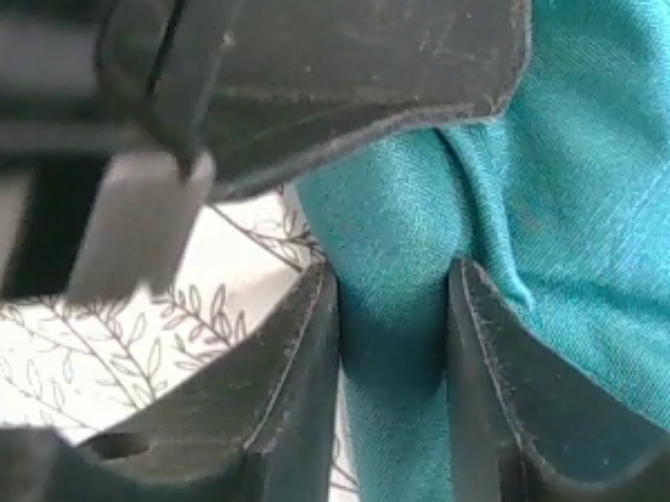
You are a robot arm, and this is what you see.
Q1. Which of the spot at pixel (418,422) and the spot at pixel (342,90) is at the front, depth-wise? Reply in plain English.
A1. The spot at pixel (342,90) is the nearer one.

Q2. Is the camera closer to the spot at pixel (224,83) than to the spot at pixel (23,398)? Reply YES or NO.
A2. YES

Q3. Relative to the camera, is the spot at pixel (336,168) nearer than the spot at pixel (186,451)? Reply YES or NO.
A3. NO

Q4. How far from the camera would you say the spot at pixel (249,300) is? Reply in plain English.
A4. 0.154 metres from the camera.

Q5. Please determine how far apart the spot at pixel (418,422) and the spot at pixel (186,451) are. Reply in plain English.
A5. Just about 0.081 metres.

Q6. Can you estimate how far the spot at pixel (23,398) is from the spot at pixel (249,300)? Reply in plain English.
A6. Roughly 0.042 metres.

